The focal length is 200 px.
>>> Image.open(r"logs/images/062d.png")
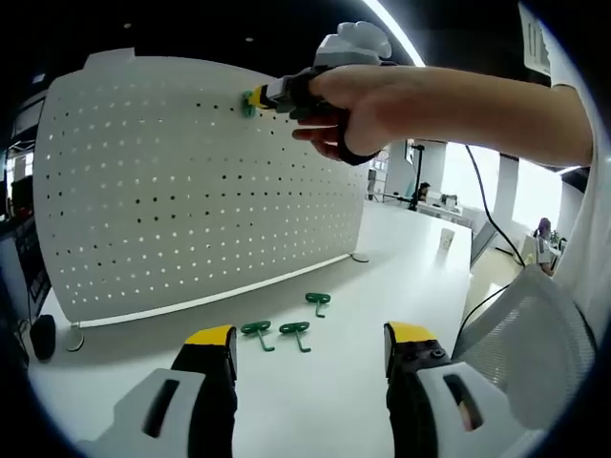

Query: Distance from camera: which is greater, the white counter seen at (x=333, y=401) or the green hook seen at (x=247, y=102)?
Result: green hook
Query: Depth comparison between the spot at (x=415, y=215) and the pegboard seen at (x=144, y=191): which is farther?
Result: spot at (x=415, y=215)
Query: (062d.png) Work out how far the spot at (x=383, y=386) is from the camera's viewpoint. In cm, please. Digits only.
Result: 18.2
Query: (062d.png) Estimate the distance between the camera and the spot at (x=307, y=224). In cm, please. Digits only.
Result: 42.2
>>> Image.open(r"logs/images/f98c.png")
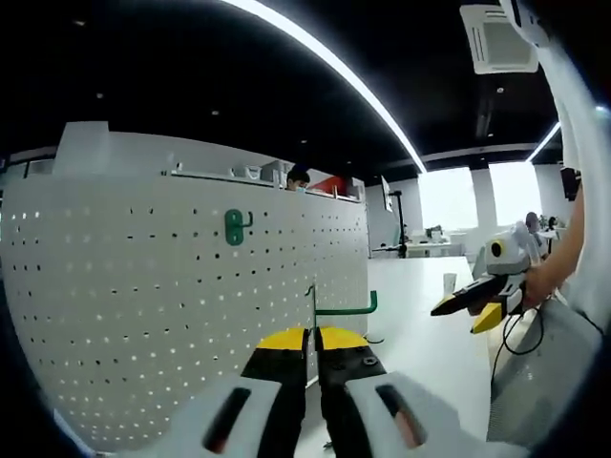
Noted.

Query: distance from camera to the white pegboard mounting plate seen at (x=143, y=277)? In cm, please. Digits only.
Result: 15.1
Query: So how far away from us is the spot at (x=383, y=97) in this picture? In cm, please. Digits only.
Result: 230.6
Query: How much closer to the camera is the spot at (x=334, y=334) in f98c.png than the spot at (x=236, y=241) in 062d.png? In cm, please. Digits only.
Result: 22.7
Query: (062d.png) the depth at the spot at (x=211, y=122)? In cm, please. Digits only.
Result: 22.5
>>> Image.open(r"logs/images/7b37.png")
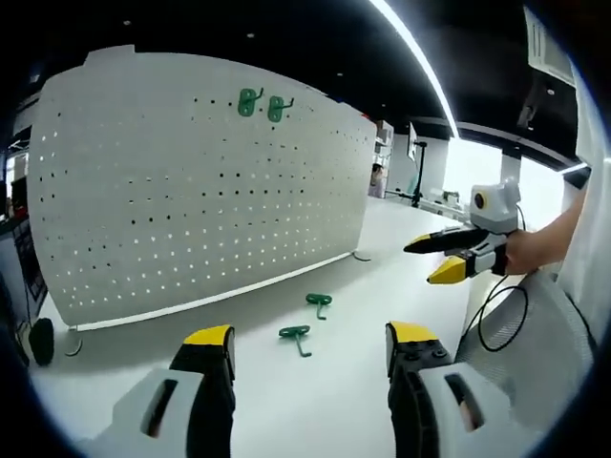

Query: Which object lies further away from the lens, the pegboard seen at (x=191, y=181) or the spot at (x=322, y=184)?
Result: spot at (x=322, y=184)
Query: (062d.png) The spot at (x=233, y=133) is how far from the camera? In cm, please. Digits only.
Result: 25.4
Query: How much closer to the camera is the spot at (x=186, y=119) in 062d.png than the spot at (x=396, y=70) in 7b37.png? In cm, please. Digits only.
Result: 198.8
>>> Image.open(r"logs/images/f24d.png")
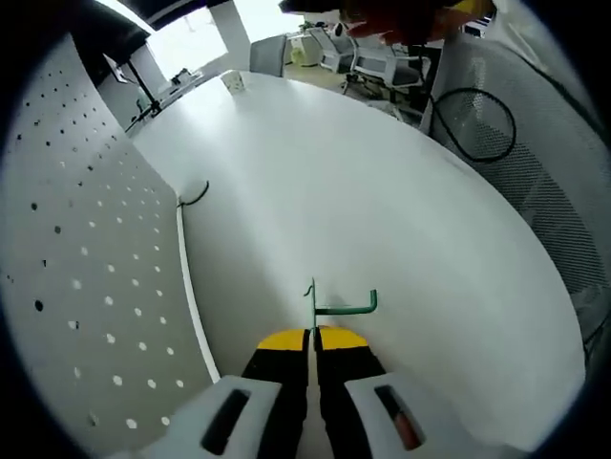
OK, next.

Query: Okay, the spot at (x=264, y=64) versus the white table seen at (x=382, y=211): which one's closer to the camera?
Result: white table seen at (x=382, y=211)
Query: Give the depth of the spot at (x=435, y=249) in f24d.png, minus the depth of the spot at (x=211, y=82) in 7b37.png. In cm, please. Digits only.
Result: -4.0
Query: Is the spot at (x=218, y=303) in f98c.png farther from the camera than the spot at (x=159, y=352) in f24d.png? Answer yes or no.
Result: Yes.
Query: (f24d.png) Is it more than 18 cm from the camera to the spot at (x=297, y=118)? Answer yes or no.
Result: Yes.
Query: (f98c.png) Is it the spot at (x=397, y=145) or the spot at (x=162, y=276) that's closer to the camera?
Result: spot at (x=162, y=276)
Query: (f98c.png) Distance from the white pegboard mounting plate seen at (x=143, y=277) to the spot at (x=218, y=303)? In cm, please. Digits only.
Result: 9.5
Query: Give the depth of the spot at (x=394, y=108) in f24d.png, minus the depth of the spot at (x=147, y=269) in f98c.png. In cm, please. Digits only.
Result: 122.1
